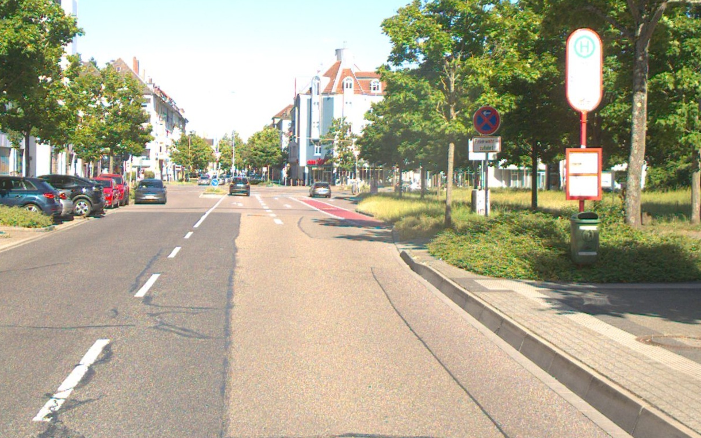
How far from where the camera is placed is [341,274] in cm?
1499

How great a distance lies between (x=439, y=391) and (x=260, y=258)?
1082 cm

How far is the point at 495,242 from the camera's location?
1499 cm

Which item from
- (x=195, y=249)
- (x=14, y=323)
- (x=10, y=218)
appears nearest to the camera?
(x=14, y=323)

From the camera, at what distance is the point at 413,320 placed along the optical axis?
34.2 feet

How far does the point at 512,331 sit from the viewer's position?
32.3 feet

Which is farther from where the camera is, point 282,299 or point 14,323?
point 282,299

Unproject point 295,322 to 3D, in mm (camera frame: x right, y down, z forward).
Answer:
(-598, 1055, 10010)

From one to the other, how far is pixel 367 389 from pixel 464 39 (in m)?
21.4

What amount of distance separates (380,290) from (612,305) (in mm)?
3488

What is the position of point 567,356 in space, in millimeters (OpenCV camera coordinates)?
(1809, 1088, 7961)

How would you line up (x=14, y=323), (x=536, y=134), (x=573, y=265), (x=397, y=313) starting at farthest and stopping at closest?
(x=536, y=134) > (x=573, y=265) > (x=397, y=313) > (x=14, y=323)

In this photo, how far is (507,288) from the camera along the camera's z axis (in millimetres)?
12471

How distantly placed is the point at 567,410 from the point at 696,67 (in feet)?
79.1

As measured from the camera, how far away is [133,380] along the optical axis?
6.86 meters

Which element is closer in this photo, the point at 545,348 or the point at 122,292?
the point at 545,348

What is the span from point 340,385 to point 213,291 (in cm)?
580

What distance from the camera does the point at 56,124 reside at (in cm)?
3295

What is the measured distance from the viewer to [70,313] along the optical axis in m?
9.93

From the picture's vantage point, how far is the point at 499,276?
14.1 metres

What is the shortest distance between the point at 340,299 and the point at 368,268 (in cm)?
470

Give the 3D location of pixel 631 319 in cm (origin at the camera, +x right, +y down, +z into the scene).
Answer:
(287, 98, 981)

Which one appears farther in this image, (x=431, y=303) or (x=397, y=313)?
(x=431, y=303)
